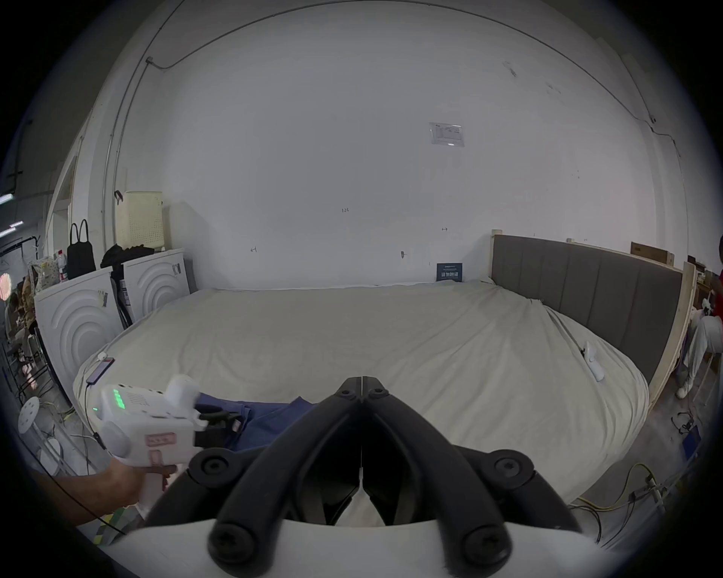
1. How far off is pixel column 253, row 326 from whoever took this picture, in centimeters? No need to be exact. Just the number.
74
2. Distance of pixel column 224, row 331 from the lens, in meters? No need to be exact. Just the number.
0.69
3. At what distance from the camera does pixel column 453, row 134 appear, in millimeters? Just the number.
1063
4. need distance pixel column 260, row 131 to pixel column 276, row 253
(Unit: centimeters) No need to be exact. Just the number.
89
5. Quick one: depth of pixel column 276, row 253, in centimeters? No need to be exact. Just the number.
133
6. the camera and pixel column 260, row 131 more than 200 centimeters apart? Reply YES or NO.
NO
